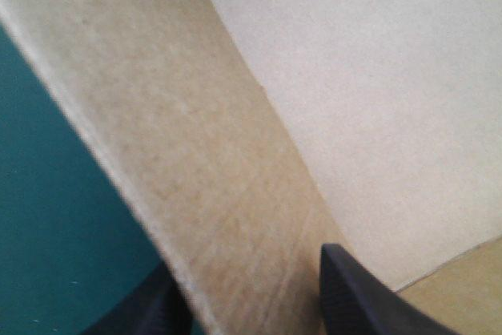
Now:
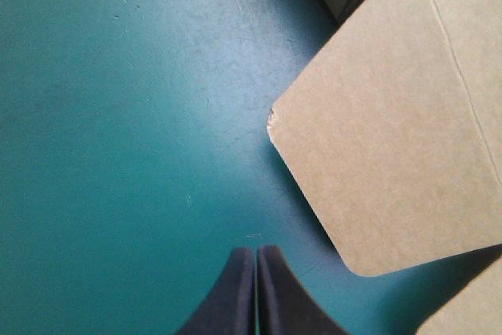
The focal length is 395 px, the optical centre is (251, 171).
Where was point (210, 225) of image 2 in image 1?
out of view
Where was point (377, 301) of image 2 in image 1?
out of view
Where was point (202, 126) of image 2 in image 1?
out of view
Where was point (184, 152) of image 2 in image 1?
out of view
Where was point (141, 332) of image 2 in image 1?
out of view
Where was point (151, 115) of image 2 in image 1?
out of view
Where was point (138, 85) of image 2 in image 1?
out of view
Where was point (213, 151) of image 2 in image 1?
out of view
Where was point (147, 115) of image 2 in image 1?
out of view
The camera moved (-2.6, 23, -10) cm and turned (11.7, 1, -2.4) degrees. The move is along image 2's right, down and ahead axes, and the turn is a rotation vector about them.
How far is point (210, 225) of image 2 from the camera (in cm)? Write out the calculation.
Same point in image 1: out of view, so can't triangulate
Depth ≈ 27.6 cm
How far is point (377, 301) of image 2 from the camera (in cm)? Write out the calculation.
Same point in image 1: out of view, so can't triangulate
Depth ≈ 27.5 cm
